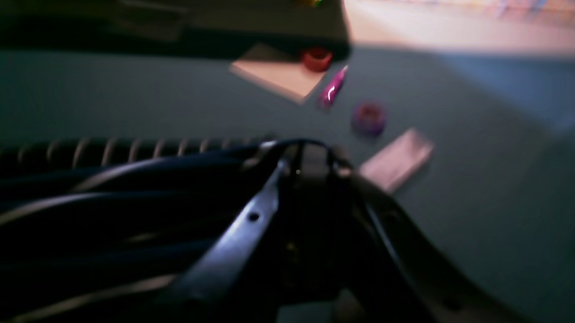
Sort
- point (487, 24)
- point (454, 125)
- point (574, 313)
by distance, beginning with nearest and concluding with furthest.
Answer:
point (574, 313) → point (454, 125) → point (487, 24)

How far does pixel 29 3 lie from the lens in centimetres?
59.0

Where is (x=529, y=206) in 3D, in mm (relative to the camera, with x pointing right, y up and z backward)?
(327, -61, -412)

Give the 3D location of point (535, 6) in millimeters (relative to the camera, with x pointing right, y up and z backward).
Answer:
(574, 358, -725)

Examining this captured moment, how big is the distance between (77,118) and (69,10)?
0.810 ft

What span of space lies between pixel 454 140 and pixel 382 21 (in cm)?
30.2

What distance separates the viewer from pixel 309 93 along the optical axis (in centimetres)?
51.0

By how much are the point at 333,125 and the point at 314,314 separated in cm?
25.6

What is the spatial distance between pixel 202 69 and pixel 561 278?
559mm

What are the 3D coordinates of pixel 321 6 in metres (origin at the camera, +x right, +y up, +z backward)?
(0.068, 0.300, -0.660)

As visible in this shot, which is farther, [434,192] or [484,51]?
[484,51]

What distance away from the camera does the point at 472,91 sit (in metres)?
0.54

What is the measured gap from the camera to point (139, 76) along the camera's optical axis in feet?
1.66

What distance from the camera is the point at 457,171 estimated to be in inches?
17.22

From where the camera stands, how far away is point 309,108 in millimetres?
490

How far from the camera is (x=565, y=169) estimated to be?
453 mm

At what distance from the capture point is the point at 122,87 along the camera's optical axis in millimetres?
491

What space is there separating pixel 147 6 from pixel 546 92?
71.3 centimetres

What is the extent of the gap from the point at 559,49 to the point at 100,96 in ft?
2.75

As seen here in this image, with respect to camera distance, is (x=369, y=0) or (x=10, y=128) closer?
(x=10, y=128)

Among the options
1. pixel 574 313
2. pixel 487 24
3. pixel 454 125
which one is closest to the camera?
pixel 574 313

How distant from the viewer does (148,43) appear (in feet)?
1.81
